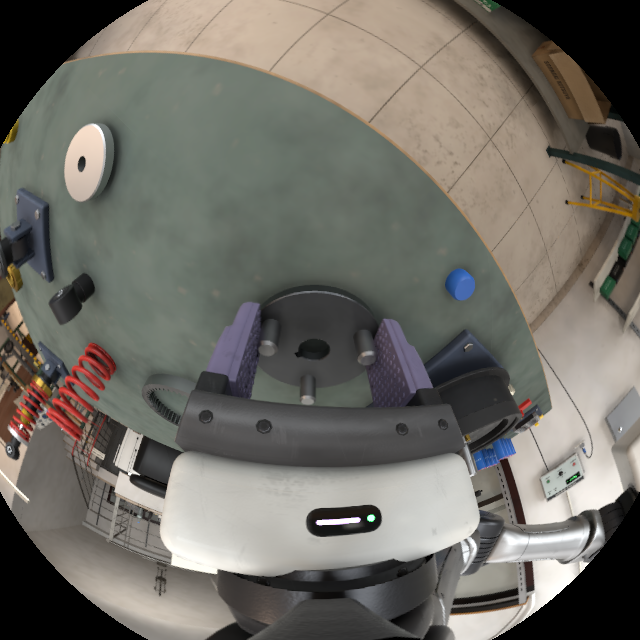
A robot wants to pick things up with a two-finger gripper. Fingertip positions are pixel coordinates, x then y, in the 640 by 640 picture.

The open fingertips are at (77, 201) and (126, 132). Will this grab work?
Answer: Yes

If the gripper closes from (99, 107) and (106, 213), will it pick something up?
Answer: Yes

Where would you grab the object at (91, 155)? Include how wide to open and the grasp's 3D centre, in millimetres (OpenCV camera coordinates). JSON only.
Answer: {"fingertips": [[92, 214], [101, 108]], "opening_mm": 74, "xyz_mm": [-142, -99, 55]}

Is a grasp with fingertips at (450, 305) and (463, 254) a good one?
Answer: Yes

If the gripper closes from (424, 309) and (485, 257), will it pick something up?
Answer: No

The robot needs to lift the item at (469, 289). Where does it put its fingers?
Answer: [[450, 314], [464, 242]]

